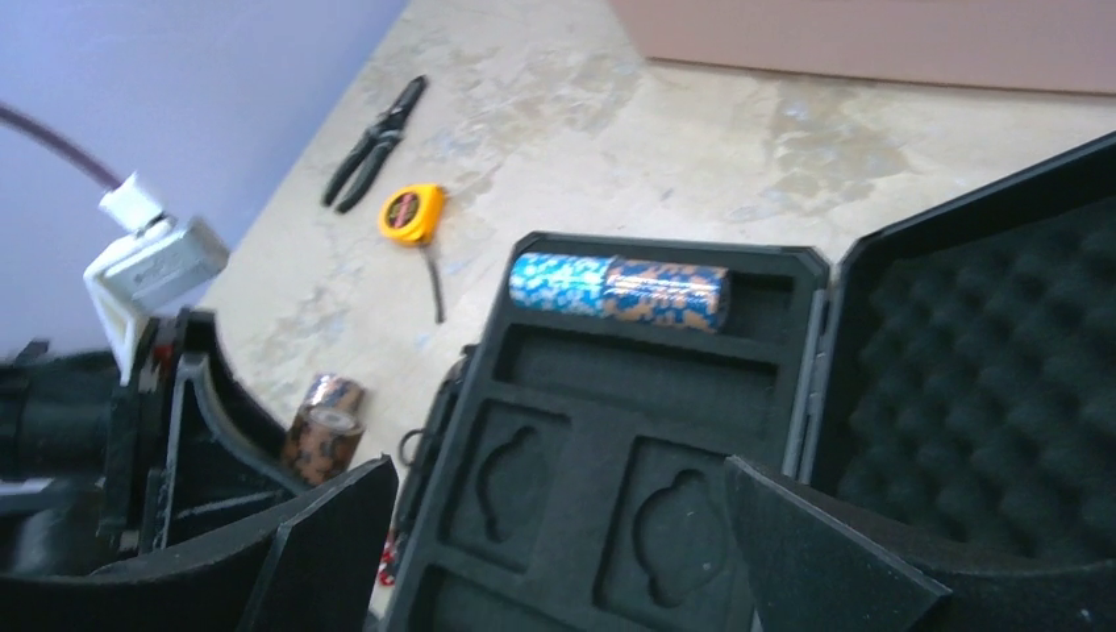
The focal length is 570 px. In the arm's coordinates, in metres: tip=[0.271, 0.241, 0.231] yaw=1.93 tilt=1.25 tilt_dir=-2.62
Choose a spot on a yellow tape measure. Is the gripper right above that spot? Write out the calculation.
Yellow tape measure: at (408, 213)
Spot straight below the gripper: (715, 538)
Error right in the picture ≈ -0.243 m
Error up in the picture ≈ 0.294 m
Picture right, in the arm's axes = (cos(yaw), sin(yaw)) = (cos(1.93), sin(1.93)) = (-0.352, 0.936)
Picture up, in the arm's axes = (-sin(yaw), cos(yaw)) = (-0.936, -0.352)
Move = error right × picture right + error up × picture up = -0.243 × (-0.352, 0.936) + 0.294 × (-0.936, -0.352) = (-0.190, -0.331) m
Target = tip + move = (0.271, 0.241) + (-0.190, -0.331) = (0.081, -0.090) m
Distance to move = √((-0.190)² + (-0.331)²) = 0.382 m
Lined up (within 0.02 m)? 0.382 ≥ 0.02, so no
